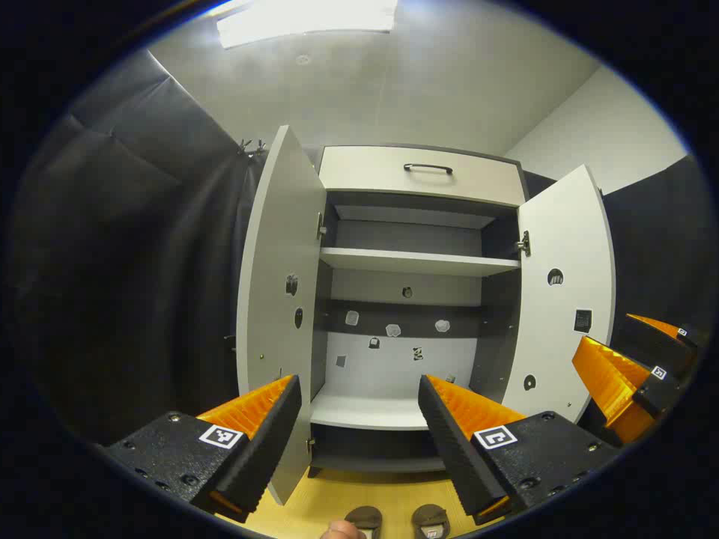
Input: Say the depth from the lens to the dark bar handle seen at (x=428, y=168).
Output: Roughly 48.8 centimeters from the viewpoint.
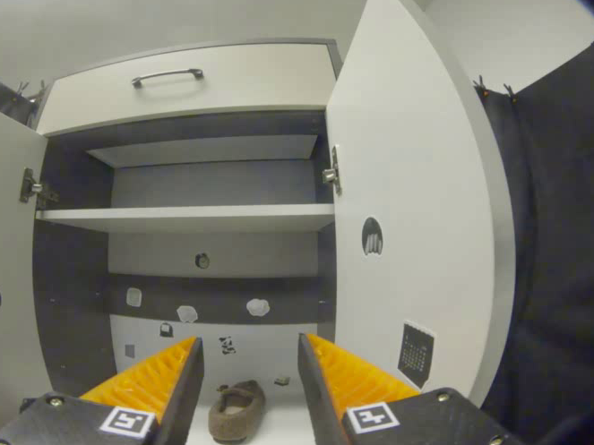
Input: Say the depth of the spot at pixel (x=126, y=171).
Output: Roughly 59.5 centimeters from the viewpoint.
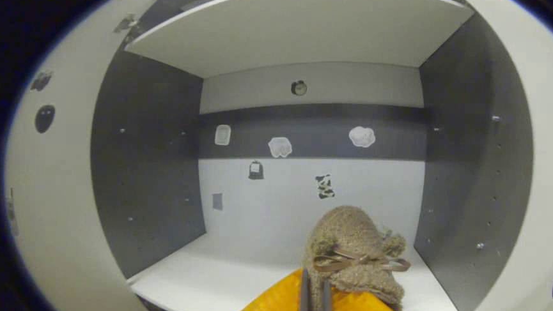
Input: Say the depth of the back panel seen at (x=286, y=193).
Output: Roughly 40.3 centimeters from the viewpoint.
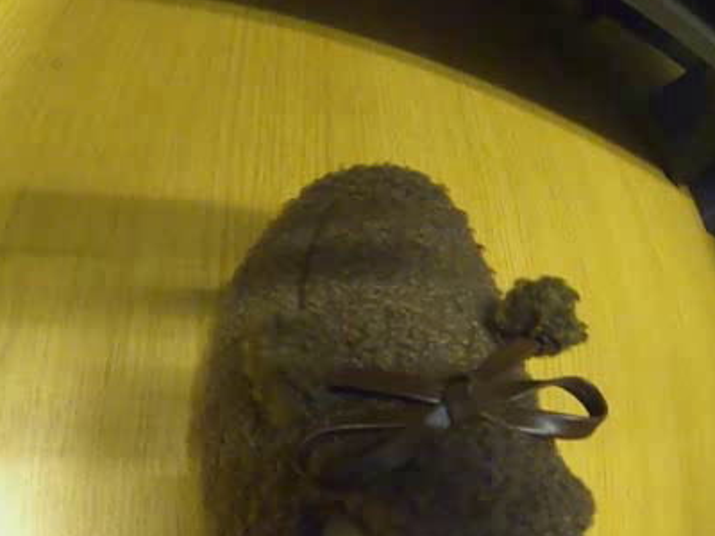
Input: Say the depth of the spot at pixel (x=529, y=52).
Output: Roughly 38.9 centimeters from the viewpoint.
